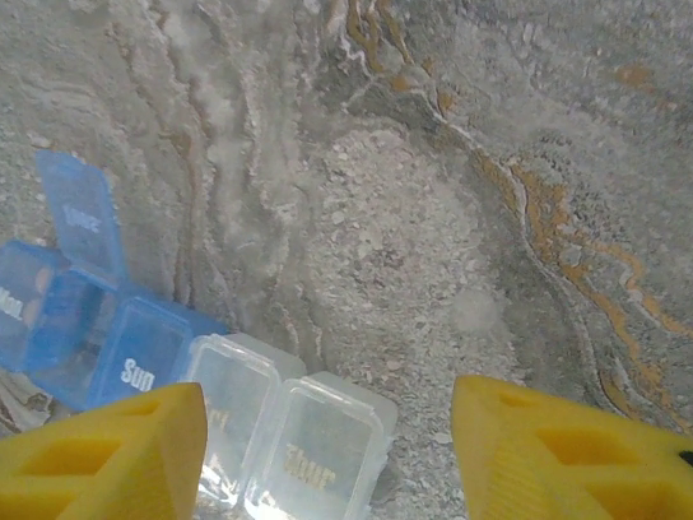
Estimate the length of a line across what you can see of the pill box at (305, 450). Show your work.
Real size ≈ 2.9 cm
Opposite edges: (267, 437), (377, 475)
Size in pixels = √((377 − 267)² + (475 − 437)²) = 116 px
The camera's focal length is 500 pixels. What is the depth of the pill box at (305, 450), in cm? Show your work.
Distance from the camera = focal length × real size ÷ size in pixels = 500 × 2.9 ÷ 116 = 12.5 cm
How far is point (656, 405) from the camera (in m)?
0.117
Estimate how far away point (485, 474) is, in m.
0.077
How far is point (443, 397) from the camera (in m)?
0.134
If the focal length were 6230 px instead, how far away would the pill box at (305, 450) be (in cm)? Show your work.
Distance from the camera = focal length × real size ÷ size in pixels = 6230 × 2.9 ÷ 116 = 155.8 cm
